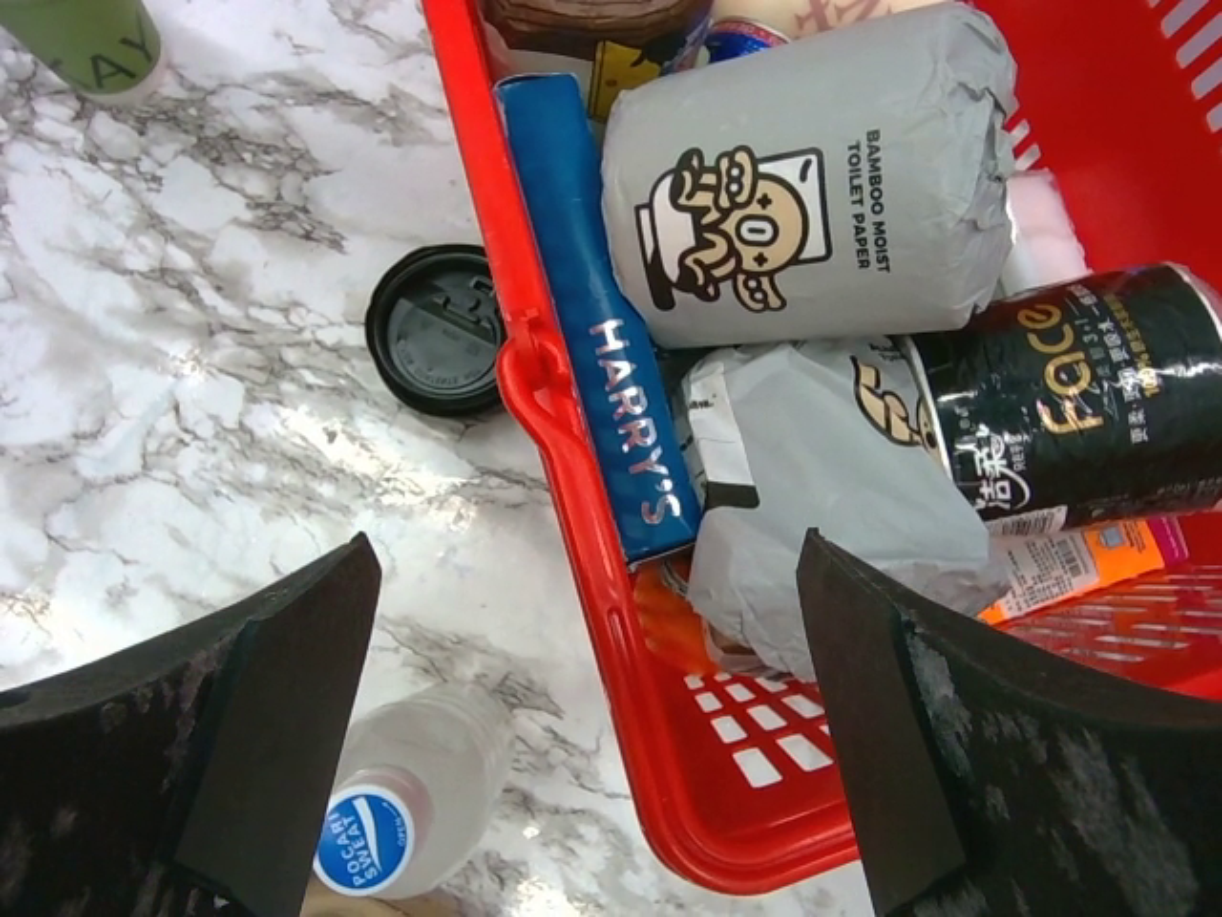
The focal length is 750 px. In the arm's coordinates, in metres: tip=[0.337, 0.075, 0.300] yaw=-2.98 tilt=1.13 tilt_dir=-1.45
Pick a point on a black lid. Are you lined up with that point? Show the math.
Black lid: pixel (434, 329)
Spot straight below the gripper: (576, 585)
Gap right in the picture ≈ -0.074 m
Gap up in the picture ≈ 0.163 m
Picture right, in the arm's axes = (cos(yaw), sin(yaw)) = (cos(-2.98), sin(-2.98)) = (-0.987, -0.161)
Picture up, in the arm's axes = (-sin(yaw), cos(yaw)) = (0.161, -0.987)
Move = gap right * picture right + gap up * picture up = -0.074 * (-0.987, -0.161) + 0.163 * (0.161, -0.987) = (0.099, -0.149) m
New position = tip + move = (0.337, 0.075) + (0.099, -0.149) = (0.436, -0.074) m
Distance to move = sqrt(0.099^2 + (-0.149)^2) = 0.179 m
Lined up (within 0.02 m)? 0.179 >= 0.02, so no
